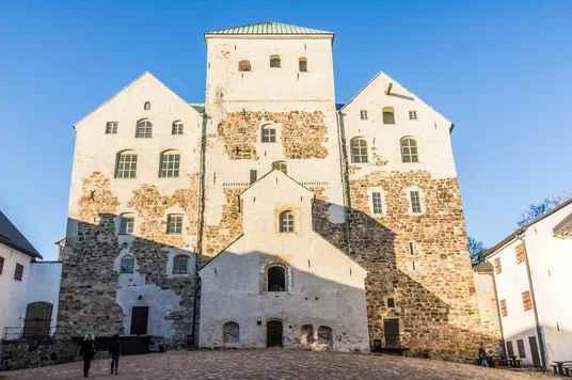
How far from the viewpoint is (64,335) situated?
2517cm

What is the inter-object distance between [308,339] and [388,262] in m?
6.99

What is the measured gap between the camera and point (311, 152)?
29271 mm

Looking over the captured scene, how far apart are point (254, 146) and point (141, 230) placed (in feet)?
26.7

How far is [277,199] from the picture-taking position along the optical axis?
2530 centimetres

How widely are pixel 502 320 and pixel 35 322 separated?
83.0 ft

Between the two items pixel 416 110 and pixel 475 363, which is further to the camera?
pixel 416 110

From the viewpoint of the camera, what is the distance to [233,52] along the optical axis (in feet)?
104

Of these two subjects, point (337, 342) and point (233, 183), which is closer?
point (337, 342)

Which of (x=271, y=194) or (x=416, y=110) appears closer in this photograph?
(x=271, y=194)

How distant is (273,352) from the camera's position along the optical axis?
67.3 feet

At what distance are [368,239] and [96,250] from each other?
15141 mm

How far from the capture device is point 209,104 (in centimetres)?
3035

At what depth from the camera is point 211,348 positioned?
22.6 metres

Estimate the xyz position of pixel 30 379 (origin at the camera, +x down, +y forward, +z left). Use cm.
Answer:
(621, 1592, 838)

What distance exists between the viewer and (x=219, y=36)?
3195 cm

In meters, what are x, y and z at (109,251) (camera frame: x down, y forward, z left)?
(3.38, 26.83, 9.75)

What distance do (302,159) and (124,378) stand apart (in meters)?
17.1

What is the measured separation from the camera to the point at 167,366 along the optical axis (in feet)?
55.5

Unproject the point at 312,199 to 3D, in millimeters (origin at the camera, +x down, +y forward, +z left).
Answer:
(465, 25358, -1352)

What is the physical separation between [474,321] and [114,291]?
763 inches
